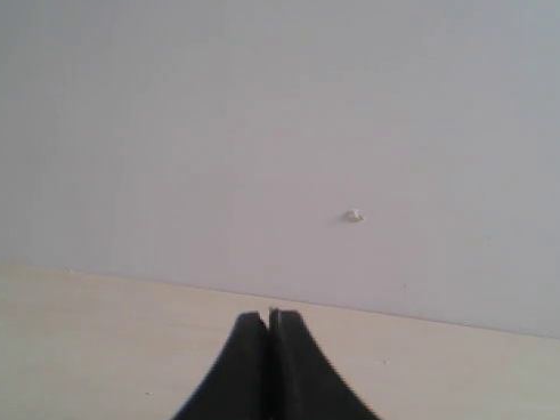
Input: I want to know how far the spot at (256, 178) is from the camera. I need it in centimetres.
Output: approx. 66.1 cm
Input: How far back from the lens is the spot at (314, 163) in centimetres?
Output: approx. 65.8 cm
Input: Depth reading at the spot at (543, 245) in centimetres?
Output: approx. 71.3 cm
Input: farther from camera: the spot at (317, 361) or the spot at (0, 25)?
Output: the spot at (0, 25)
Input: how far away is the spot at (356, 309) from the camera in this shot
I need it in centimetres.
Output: approx. 74.1 cm
